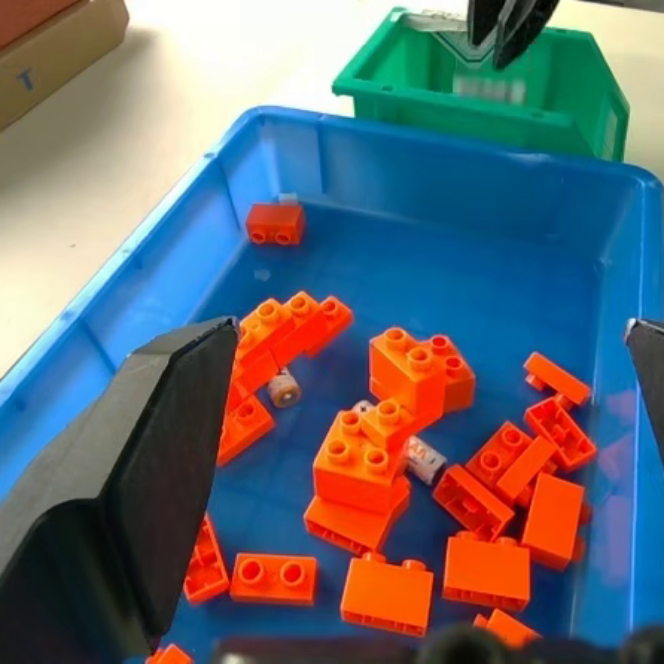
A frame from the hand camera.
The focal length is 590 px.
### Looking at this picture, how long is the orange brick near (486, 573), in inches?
1 inch

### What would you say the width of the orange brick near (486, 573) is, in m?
0.02 meters

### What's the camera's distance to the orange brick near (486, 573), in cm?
20 centimeters

